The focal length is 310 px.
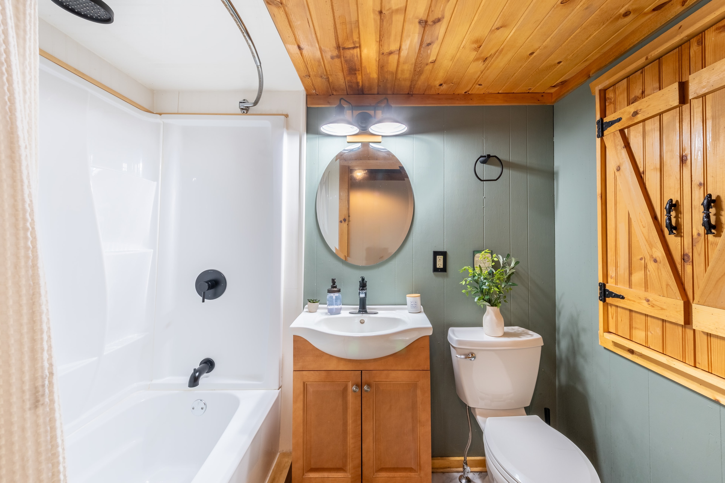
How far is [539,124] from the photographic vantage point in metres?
1.89

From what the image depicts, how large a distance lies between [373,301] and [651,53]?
5.40 feet

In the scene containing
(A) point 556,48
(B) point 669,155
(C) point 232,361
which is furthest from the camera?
(C) point 232,361

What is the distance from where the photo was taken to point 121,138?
5.27 feet

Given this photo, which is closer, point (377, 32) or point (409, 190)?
point (377, 32)

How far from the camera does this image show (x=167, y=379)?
181 centimetres

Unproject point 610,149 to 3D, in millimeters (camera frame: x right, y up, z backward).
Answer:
(1135, 422, -1431)

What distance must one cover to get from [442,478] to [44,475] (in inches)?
74.5

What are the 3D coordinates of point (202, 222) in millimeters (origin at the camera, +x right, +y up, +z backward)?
(-953, 114, -1860)

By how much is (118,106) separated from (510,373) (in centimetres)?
241

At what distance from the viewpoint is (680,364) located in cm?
112

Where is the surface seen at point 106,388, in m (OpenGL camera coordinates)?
(-1.25, -0.72, -1.54)

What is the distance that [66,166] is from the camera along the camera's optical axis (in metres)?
1.32

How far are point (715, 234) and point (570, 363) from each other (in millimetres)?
996

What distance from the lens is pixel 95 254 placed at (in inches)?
56.9

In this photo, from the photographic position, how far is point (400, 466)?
58.6 inches

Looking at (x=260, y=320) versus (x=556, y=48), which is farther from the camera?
(x=260, y=320)

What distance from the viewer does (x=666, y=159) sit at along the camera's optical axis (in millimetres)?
1184

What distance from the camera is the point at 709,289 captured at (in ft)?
3.40

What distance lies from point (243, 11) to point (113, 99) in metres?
0.86

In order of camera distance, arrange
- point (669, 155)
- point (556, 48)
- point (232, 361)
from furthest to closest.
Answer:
point (232, 361) → point (556, 48) → point (669, 155)

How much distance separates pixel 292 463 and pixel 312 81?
1.99 meters

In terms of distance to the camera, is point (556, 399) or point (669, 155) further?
point (556, 399)
